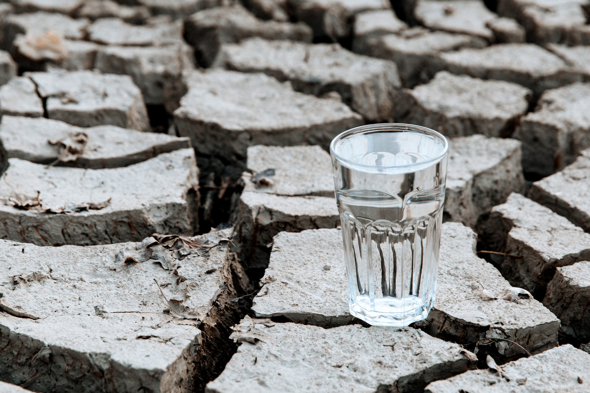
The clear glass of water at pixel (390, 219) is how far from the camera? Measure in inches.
Close to 22.5 inches.
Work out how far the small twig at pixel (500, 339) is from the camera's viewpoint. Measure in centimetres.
It's roughly 60.8 centimetres from the lens.
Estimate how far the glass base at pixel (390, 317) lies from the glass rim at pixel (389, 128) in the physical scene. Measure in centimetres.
13.0 centimetres
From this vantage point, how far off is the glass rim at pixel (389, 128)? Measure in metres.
The depth is 0.594 metres.
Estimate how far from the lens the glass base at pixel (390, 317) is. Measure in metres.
Roughly 0.610 metres.
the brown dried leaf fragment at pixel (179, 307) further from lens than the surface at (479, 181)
No.
